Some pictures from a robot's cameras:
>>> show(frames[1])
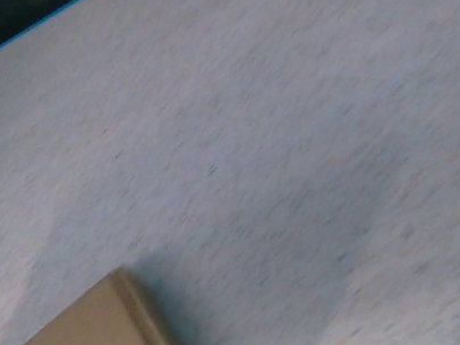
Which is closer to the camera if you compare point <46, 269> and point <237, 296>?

Point <237, 296>

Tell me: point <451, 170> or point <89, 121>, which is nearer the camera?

Point <451, 170>

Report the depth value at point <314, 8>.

~403 millimeters

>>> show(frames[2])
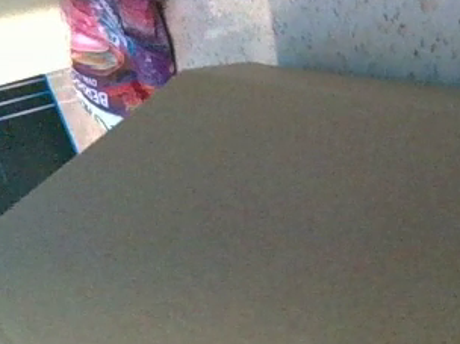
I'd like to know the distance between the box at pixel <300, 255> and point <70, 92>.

~596 millimeters

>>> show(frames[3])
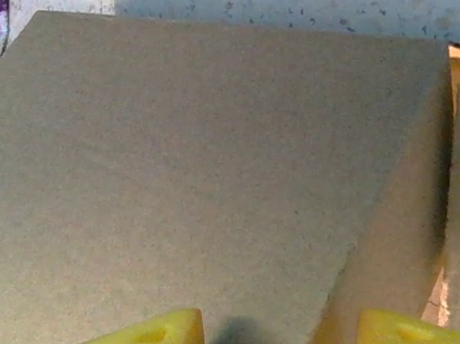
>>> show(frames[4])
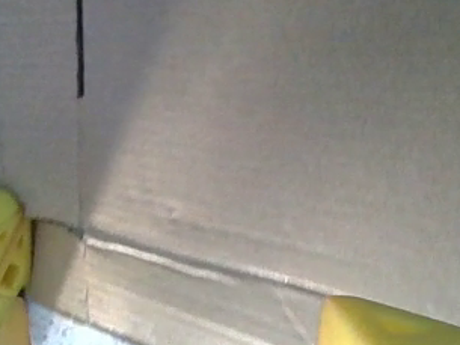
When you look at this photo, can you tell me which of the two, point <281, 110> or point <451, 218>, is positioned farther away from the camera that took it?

Point <281, 110>

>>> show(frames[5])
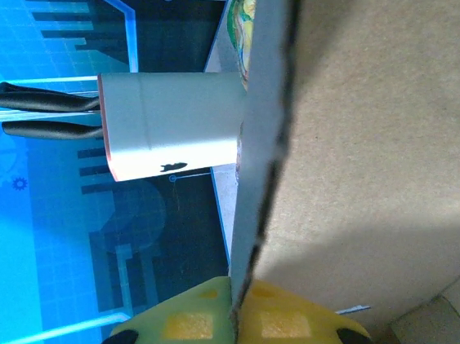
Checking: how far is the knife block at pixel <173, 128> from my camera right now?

~416 millimeters

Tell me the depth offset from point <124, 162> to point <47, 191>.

~306 millimeters

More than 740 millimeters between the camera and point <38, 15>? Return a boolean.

False

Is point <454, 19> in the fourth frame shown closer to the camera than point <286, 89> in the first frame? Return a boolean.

True

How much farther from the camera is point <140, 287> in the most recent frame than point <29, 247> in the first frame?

326 millimeters

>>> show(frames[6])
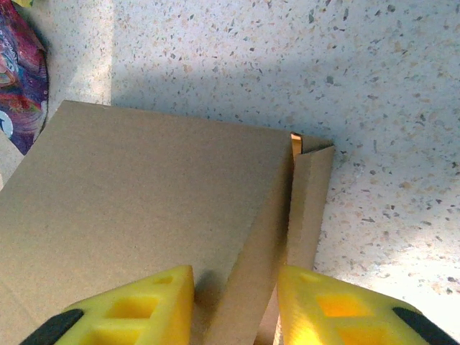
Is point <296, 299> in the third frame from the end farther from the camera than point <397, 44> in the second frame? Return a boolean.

False

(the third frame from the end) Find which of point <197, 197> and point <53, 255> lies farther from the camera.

Point <53, 255>

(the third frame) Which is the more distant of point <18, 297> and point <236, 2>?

Point <236, 2>

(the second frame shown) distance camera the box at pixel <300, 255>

~135 millimeters

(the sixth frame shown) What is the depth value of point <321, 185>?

~123 millimeters

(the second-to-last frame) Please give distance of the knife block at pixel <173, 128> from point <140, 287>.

~454 millimeters

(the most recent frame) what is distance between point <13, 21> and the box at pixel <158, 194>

~311 millimeters

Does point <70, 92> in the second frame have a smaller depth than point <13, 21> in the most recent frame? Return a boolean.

False

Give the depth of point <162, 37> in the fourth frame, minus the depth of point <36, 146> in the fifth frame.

-537 millimeters

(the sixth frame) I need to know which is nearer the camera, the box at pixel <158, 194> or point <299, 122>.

The box at pixel <158, 194>

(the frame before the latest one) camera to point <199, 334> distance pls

~65 millimeters

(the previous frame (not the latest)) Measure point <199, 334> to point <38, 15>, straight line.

~601 millimeters

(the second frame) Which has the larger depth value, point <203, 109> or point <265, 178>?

Point <203, 109>

